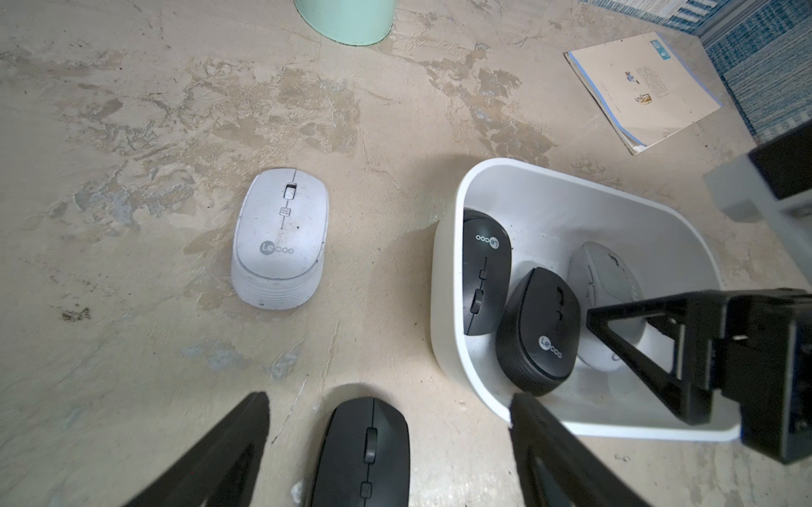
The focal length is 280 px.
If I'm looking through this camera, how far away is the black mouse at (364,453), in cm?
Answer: 16 cm
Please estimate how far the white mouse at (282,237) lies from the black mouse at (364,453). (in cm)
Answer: 13 cm
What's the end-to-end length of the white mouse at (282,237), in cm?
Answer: 10 cm
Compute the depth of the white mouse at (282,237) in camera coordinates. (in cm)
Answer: 18 cm
